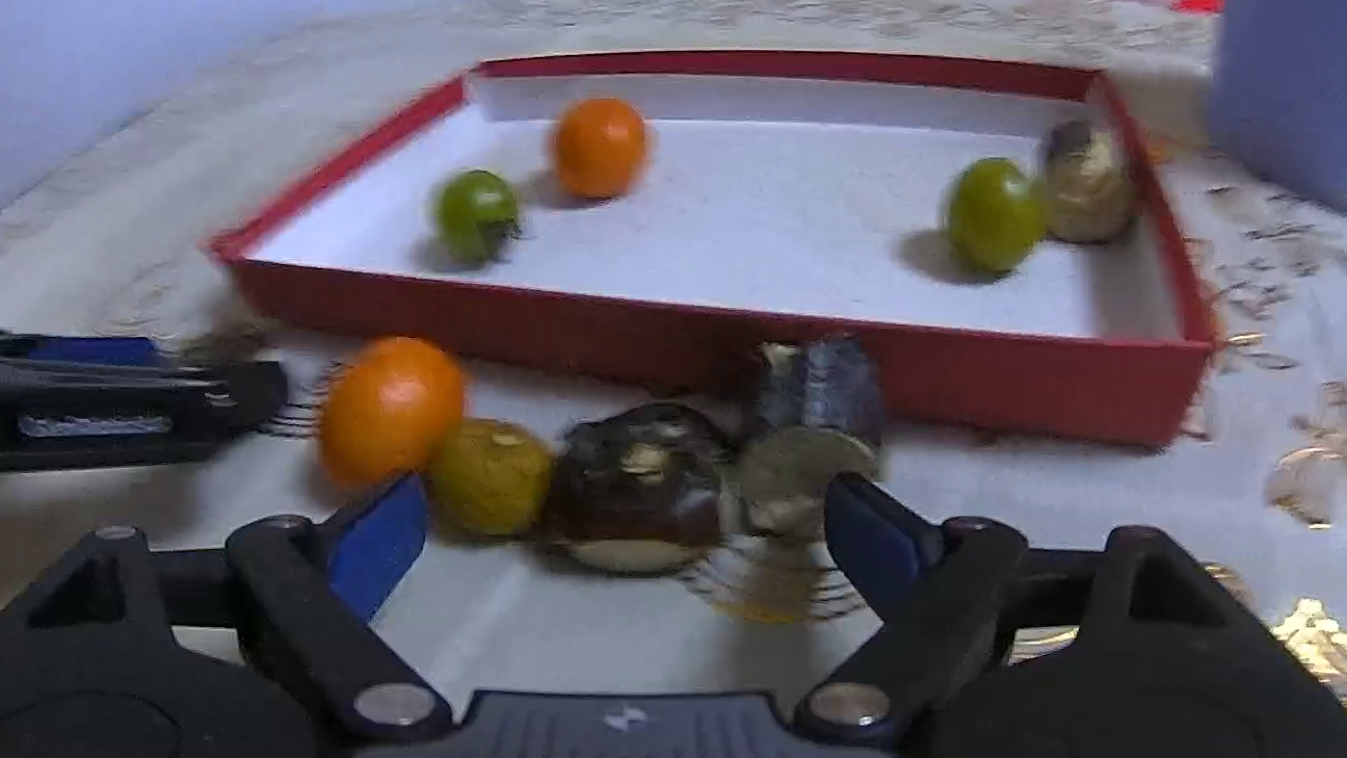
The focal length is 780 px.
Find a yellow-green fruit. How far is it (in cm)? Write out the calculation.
Location: (491, 471)
Edge pixels: (473, 533), (501, 422)
Span in pixels = sqrt((501 - 473)^2 + (533 - 422)^2) = 114 px
Actual span: about 2.7 cm
Depth = focal length * actual span / span in pixels = 780 * 2.7 / 114 = 18.5 cm
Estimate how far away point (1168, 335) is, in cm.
17.0
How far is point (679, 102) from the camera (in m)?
0.356
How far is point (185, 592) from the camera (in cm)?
7.8
